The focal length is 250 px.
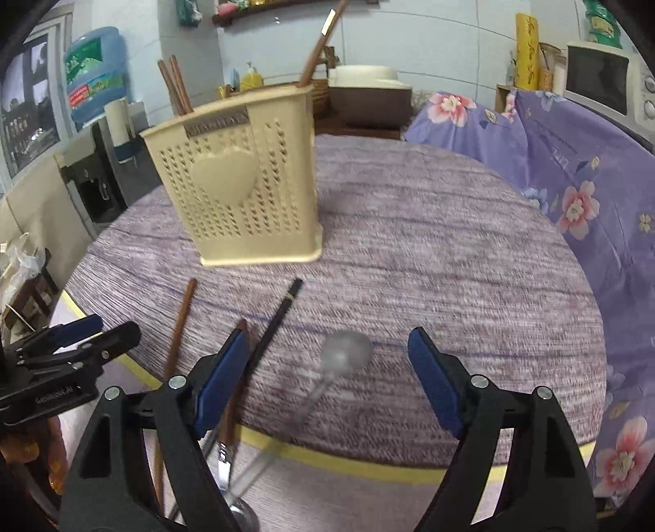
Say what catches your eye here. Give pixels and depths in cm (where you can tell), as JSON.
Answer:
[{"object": "cream perforated holder", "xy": [245, 184], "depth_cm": 18.3}, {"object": "floral cloth", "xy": [573, 184]}, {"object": "brown chopstick", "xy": [179, 327], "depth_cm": 19.0}, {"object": "black chopstick", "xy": [274, 327], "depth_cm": 18.9}, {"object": "metal spoon", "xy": [344, 351], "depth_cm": 17.3}, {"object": "brown-handled metal utensil", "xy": [229, 413]}]

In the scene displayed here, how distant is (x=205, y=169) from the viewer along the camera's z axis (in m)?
0.17

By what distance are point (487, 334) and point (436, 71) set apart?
1.12 meters

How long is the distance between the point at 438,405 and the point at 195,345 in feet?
0.60

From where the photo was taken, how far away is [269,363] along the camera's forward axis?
17.0cm

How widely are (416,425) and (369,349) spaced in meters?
0.07

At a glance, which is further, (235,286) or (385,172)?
(385,172)

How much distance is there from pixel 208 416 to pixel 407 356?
0.14 m

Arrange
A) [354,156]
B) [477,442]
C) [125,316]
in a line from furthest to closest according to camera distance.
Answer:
[354,156] → [125,316] → [477,442]

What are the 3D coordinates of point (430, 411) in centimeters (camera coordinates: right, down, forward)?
(6.6, 9.5, 13.3)

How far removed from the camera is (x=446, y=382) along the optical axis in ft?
0.24

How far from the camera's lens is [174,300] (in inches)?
8.55

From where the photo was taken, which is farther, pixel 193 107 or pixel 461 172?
pixel 193 107

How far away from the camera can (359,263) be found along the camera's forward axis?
0.24 m

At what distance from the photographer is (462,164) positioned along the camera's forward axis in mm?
392

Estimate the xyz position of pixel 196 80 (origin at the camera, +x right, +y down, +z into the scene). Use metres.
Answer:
(-0.558, -0.778, 0.744)

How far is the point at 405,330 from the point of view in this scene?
0.18 m

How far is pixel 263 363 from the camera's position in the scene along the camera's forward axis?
17.0 cm
